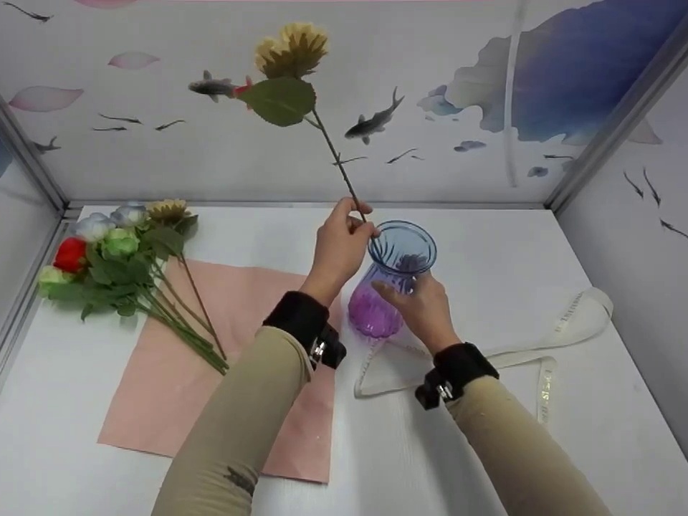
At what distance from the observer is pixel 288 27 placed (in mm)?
422

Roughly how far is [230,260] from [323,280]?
0.381 metres

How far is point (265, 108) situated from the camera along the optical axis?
0.457 metres

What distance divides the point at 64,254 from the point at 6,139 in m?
0.269

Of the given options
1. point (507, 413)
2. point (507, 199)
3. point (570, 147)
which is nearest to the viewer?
point (507, 413)

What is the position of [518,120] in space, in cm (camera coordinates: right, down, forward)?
(34.8, -27.8, 82.4)

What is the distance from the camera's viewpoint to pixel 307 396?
0.634 metres

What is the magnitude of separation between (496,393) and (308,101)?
1.342ft

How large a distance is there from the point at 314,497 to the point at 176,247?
523 mm

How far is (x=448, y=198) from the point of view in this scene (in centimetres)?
100.1

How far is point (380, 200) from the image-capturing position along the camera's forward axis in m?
1.003

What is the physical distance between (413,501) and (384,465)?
5.9 cm

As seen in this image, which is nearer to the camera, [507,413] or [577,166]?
[507,413]

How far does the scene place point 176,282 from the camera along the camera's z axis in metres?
0.731

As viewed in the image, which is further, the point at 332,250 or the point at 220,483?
the point at 332,250

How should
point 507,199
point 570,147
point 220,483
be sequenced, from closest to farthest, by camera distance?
point 220,483 → point 570,147 → point 507,199

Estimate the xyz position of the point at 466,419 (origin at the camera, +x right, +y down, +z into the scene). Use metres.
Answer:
(0.143, 0.191, 0.475)

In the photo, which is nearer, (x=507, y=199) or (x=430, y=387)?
(x=430, y=387)

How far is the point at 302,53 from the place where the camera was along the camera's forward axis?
439 mm

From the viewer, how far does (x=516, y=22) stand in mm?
667

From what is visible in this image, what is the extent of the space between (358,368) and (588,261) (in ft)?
1.898

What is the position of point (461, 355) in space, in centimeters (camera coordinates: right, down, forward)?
(14.7, 12.3, 50.6)

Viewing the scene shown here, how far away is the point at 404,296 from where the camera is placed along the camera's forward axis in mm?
582
